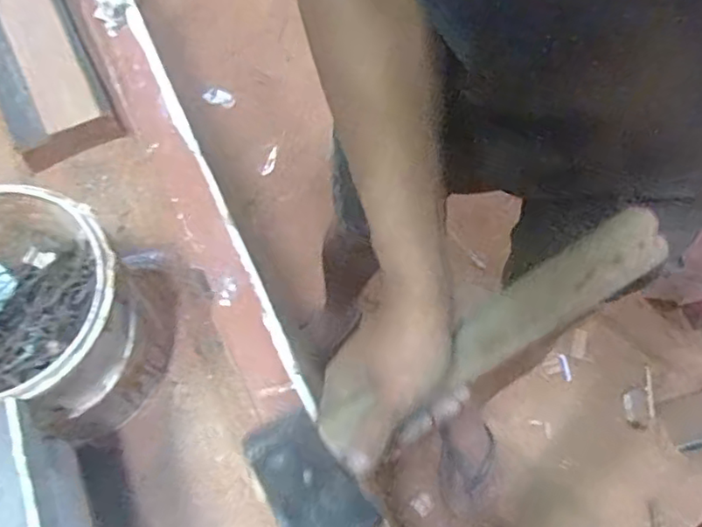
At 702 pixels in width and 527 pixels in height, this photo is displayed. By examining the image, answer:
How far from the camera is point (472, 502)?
115.0cm

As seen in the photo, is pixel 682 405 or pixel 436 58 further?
pixel 682 405

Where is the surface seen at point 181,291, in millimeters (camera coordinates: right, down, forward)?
(-182, 30, 651)

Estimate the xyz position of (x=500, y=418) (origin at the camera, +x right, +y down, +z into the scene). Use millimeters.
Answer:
(294, 306, 1213)

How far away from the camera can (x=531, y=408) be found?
4.047 feet

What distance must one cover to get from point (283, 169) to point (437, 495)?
0.807 metres

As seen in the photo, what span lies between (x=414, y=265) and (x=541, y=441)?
0.947 meters

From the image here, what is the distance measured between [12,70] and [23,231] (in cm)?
27.5

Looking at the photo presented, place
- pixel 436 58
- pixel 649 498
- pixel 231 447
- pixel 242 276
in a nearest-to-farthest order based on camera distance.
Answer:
pixel 436 58, pixel 242 276, pixel 231 447, pixel 649 498

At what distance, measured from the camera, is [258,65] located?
1.588 m

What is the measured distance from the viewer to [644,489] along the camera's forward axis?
116.2cm

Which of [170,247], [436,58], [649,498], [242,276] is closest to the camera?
[436,58]

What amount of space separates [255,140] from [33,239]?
100.0 centimetres

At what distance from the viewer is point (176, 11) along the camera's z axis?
1.689 m

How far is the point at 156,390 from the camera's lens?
1.991 ft

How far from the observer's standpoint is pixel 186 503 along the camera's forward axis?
573mm

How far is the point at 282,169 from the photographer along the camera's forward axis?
1.476 meters

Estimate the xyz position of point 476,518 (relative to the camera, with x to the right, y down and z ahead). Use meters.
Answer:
(0.235, 0.478, 1.138)

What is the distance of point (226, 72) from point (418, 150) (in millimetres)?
1295

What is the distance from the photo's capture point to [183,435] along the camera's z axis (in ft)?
1.955

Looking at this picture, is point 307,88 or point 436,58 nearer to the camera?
point 436,58

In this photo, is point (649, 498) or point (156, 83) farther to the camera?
point (649, 498)

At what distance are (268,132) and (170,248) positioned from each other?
897mm
